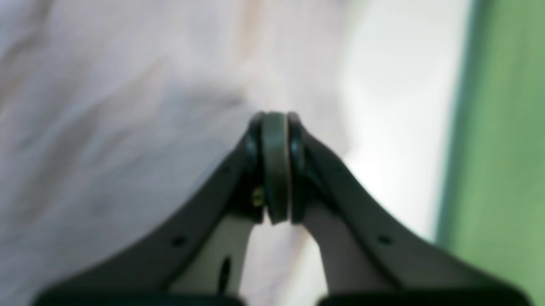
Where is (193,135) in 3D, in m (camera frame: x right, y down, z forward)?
(-0.041, -0.009, 0.140)

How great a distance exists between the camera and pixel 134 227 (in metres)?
0.138

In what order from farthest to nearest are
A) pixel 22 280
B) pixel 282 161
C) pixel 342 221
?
1. pixel 22 280
2. pixel 282 161
3. pixel 342 221

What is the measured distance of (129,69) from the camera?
0.438ft

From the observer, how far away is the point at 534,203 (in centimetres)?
17.5

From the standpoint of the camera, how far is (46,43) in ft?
0.419

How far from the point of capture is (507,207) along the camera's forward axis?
171mm

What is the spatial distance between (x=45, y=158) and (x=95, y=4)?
0.256 ft

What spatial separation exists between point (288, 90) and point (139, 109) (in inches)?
3.04

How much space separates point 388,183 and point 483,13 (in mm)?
127

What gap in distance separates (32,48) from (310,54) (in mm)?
135

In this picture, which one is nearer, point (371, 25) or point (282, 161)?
point (282, 161)

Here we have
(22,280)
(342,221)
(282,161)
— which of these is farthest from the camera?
(22,280)

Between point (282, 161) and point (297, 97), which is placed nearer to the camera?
point (282, 161)

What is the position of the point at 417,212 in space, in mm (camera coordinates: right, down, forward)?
(91, 37, 162)

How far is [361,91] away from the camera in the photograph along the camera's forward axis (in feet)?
0.503

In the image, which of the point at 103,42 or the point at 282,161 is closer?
the point at 282,161

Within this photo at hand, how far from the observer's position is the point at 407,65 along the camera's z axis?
15.7 cm

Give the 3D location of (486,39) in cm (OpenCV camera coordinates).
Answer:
(13.9, -7.4, 16.3)

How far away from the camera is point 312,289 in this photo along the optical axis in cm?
15.6

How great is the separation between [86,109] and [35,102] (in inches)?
0.86

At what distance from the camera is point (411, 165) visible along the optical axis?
16.0cm

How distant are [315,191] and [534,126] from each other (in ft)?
0.623
